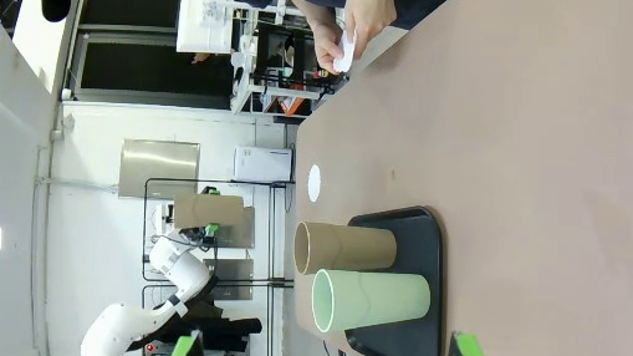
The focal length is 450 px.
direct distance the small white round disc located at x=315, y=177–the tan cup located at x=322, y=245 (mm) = 499
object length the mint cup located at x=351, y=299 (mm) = 172
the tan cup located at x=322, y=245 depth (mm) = 682
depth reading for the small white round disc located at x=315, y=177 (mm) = 1157
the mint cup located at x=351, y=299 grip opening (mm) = 73
